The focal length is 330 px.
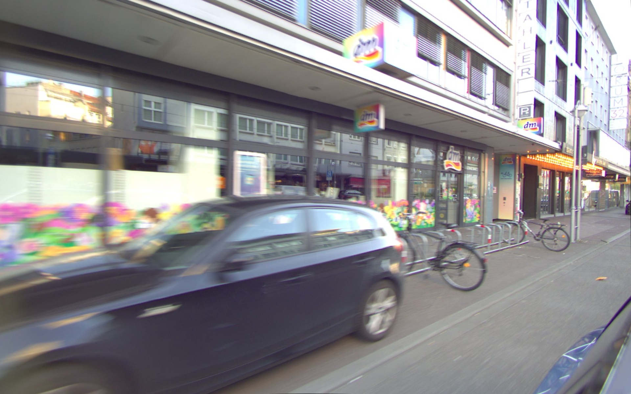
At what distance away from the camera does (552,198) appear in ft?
69.7

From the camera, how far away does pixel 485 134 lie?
39.8ft

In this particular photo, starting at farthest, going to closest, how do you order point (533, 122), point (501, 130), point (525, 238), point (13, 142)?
point (533, 122), point (13, 142), point (501, 130), point (525, 238)

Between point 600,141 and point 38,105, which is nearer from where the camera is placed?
point 38,105

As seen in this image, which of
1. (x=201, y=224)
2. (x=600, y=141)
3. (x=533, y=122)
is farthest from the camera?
(x=600, y=141)

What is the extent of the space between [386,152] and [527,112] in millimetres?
10164

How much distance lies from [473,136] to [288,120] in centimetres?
866

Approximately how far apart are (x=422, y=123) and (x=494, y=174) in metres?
6.55

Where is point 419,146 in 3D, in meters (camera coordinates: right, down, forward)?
(3.99, -1.64, 12.00)

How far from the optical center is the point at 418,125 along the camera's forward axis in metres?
10.4

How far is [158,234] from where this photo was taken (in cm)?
323

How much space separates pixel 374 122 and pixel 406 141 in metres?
3.13

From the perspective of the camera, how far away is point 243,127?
876 centimetres

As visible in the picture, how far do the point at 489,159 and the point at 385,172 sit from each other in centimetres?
671

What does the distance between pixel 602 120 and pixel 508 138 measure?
26.7m

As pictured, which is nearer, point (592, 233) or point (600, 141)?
point (592, 233)

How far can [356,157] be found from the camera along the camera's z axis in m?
8.80

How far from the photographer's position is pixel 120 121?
815 cm

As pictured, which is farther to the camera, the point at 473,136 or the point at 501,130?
the point at 473,136

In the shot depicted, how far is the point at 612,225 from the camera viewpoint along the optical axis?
16.1 meters

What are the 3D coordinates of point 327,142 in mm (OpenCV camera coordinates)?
(489, -1490, 9823)

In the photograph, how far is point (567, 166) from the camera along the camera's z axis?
22921 millimetres

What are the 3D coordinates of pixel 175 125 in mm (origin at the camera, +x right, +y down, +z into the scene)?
(-2751, -1320, 6586)
